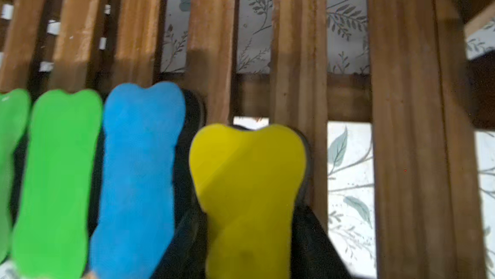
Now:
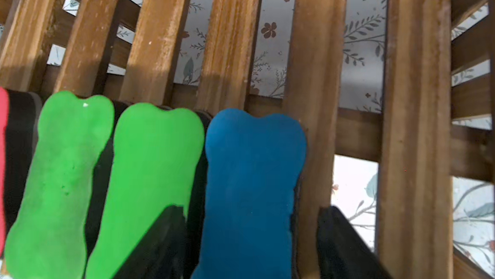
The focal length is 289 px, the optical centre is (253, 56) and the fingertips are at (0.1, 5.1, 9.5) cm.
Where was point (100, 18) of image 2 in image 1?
[29, 22]
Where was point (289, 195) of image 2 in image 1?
[171, 153]
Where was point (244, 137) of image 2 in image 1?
[134, 107]
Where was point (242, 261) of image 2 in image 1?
[133, 216]
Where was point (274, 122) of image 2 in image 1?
[159, 89]
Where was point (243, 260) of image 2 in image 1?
[134, 215]
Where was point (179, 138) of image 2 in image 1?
[82, 117]
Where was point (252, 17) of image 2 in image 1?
[157, 0]
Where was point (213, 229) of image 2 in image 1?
[109, 192]
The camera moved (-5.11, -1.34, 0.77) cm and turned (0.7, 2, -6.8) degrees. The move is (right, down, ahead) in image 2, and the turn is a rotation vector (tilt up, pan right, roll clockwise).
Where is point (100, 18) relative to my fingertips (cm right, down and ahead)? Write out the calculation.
Match in image 1: (29, 22)
Lens distortion: small
Corrected for the turn = (29, 22) rotated by (-0.7, -2, 6.8) degrees = (18, -3)
Parallax in x = 18 - 100 = -82 px
Pixels from centre = 18 - 253 = -235 px
Depth = (focal length * move right - pixels from centre * move ahead) / parallax = (289 * (-5.11) - (-235) * 0.77) / (-82) = (-1476.79 - (-180.95)) / (-82) = -1295.84 / (-82) = 15.8 cm
Right of the camera ~ -8.3 cm
Down from the camera ~ -1.9 cm
From the fingertips = (right, down, depth) - fingertips = (-8.3, -1.9, 15.8) - (0.1, 5.1, 9.5) = (-8.4, -7.0, 6.3) cm
Is that point where the fingertips would close? no
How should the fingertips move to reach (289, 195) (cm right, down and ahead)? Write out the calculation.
Match in image 1: (171, 153)
Lens distortion: small
Corrected for the turn = (171, 153) rotated by (-0.7, -2, 6.8) degrees = (148, 147)
Parallax in x = 148 - 289 = -141 px
Pixels from centre = 148 - 253 = -105 px
Depth = (focal length * move right - pixels from centre * move ahead) / parallax = (289 * (-5.11) - (-105) * 0.77) / (-141) = (-1476.79 - (-80.85)) / (-141) = -1395.94 / (-141) = 9.9 cm
Right of the camera ~ 1.2 cm
Down from the camera ~ 4.5 cm
From the fingertips = (right, down, depth) - fingertips = (1.2, 4.5, 9.9) - (0.1, 5.1, 9.5) = (1.1, -0.6, 0.4) cm
Is that point where the fingertips would close? maybe
